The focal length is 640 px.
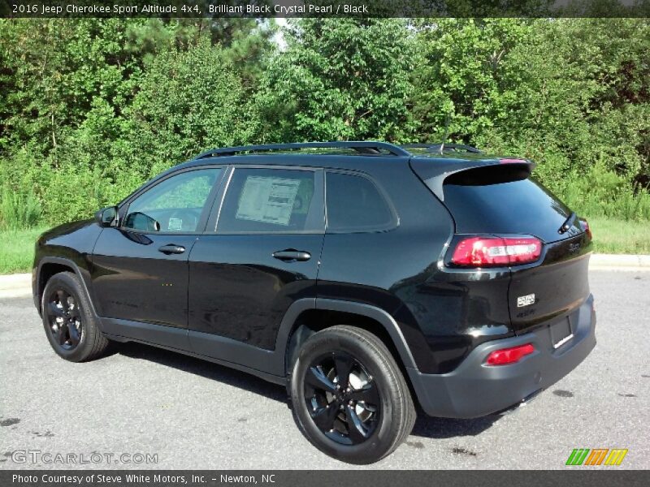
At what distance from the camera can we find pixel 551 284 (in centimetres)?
349

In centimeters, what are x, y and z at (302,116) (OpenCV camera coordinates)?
(-78, -446, 2256)

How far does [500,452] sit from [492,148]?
1937 cm

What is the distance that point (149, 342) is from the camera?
190 inches

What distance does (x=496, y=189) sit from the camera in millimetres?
3631

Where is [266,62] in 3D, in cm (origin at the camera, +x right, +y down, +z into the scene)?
(-226, -692, 2461)

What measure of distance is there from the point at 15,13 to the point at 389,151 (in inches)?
1132

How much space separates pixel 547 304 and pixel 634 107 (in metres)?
31.1

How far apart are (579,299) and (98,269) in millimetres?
3538

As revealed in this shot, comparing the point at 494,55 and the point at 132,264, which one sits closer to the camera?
the point at 132,264

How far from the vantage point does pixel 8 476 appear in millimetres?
3482

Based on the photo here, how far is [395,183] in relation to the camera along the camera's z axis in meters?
3.60

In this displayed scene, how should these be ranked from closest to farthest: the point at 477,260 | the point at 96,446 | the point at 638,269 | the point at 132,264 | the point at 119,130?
the point at 477,260, the point at 96,446, the point at 132,264, the point at 638,269, the point at 119,130

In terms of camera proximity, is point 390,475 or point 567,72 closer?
point 390,475

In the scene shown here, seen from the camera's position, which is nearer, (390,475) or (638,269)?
(390,475)

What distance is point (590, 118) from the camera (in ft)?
107

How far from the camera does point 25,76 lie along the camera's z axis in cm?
2747

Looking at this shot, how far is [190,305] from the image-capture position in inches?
174

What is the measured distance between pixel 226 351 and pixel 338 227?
1.21 metres

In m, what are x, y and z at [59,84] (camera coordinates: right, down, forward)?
(-11.45, -6.86, 27.73)

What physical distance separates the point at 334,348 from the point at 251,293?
2.33ft

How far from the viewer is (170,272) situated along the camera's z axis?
4520 mm

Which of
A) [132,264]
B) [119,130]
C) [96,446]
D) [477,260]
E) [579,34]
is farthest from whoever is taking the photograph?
[579,34]
